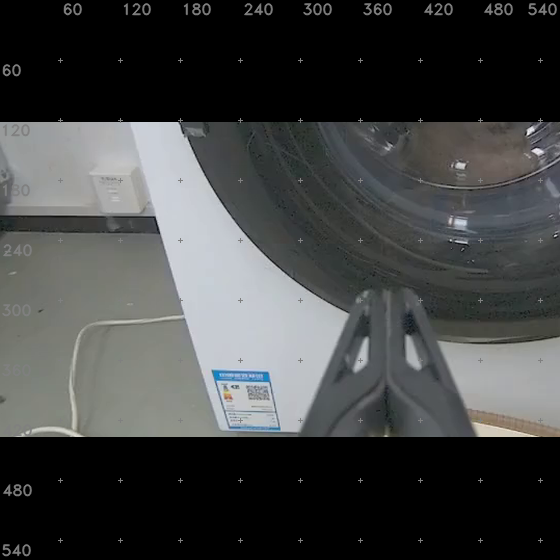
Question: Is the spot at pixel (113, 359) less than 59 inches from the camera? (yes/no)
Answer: Yes.

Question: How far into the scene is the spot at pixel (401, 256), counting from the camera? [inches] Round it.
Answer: Maybe 18 inches.

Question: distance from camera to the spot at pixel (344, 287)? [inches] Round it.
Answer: Somewhere near 19 inches.

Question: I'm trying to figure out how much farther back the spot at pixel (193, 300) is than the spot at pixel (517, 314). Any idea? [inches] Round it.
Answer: About 5 inches.

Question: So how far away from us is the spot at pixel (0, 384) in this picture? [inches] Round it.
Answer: Around 35 inches.

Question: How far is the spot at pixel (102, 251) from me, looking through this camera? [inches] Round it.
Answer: Roughly 48 inches.

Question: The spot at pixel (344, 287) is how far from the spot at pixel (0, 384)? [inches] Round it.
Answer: approx 26 inches

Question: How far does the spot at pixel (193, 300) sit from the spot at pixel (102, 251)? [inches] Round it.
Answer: approx 28 inches

